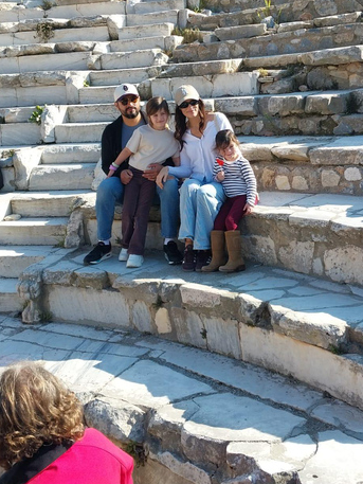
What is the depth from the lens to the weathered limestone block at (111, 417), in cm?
378.3
